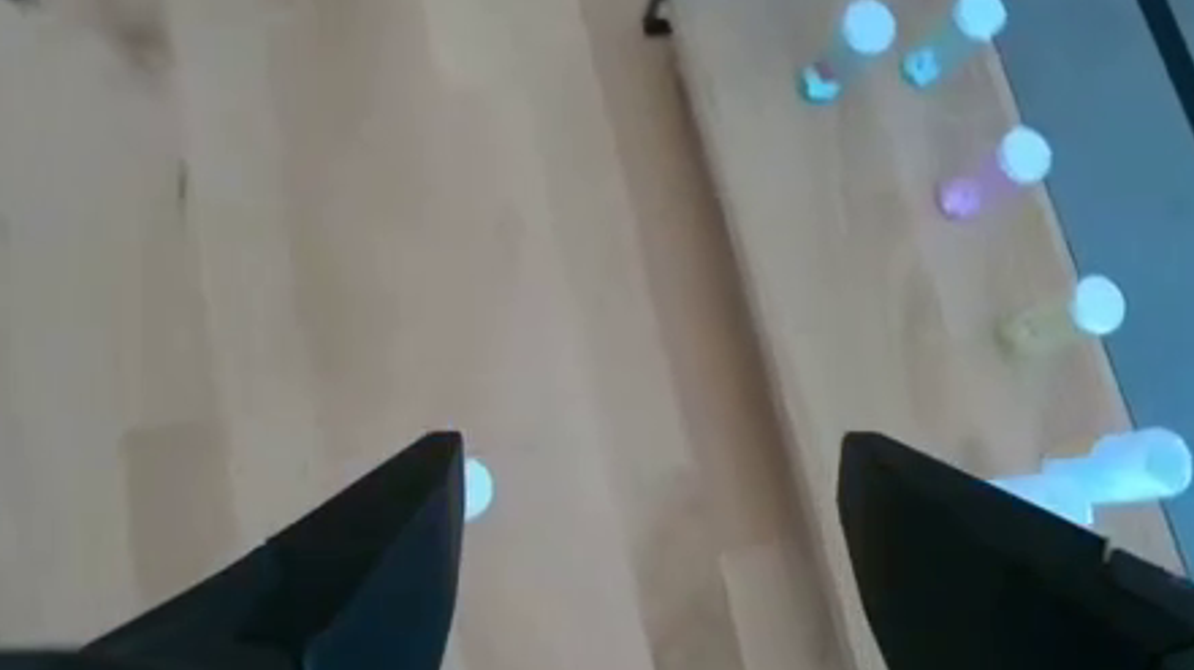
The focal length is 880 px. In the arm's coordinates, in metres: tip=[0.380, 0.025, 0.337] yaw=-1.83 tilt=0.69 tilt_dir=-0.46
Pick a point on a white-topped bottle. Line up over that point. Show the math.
White-topped bottle: pixel (975, 23)
Going straight down, the gripper lands at: (460, 576)
Gap right in the image: about 0.249 m
Gap up in the image: about 0.273 m
Image right, in the arm's axes = (cos(yaw), sin(yaw)) = (cos(-1.83), sin(-1.83)) = (-0.256, -0.967)
Image up, in the arm's axes = (-sin(yaw), cos(yaw)) = (0.967, -0.256)
Move = gap right * image right + gap up * image up = 0.249 * (-0.256, -0.967) + 0.273 * (0.967, -0.256) = (0.200, -0.311) m
Goal = tip + move = (0.380, 0.025) + (0.200, -0.311) = (0.580, -0.286) m
Length of the move = sqrt(0.200^2 + (-0.311)^2) = 0.370 m
Lined up before moving (within 0.02 m)? 0.370 >= 0.02, so no
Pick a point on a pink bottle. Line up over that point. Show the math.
Pink bottle: pixel (1018, 164)
Going straight down, the gripper lands at: (460, 576)
Gap right in the image: about 0.262 m
Gap up in the image: about 0.194 m
Image right, in the arm's axes = (cos(yaw), sin(yaw)) = (cos(-1.83), sin(-1.83)) = (-0.256, -0.967)
Image up, in the arm's axes = (-sin(yaw), cos(yaw)) = (0.967, -0.256)
Move = gap right * image right + gap up * image up = 0.262 * (-0.256, -0.967) + 0.194 * (0.967, -0.256) = (0.121, -0.303) m
Goal = tip + move = (0.380, 0.025) + (0.121, -0.303) = (0.501, -0.278) m
Length of the move = sqrt(0.121^2 + (-0.303)^2) = 0.326 m
Lined up before moving (within 0.02 m)? 0.326 >= 0.02, so no
